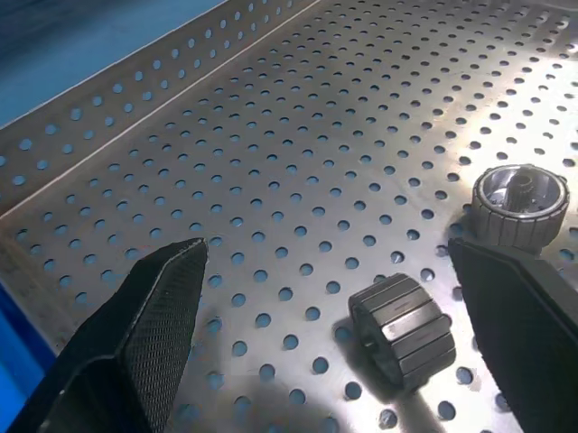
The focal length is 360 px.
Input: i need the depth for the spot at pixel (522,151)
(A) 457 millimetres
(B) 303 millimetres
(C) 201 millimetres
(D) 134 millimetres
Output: C
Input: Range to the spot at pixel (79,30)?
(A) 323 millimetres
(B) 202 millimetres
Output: A
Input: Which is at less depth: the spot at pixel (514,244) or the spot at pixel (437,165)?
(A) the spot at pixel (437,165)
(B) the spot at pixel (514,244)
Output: B
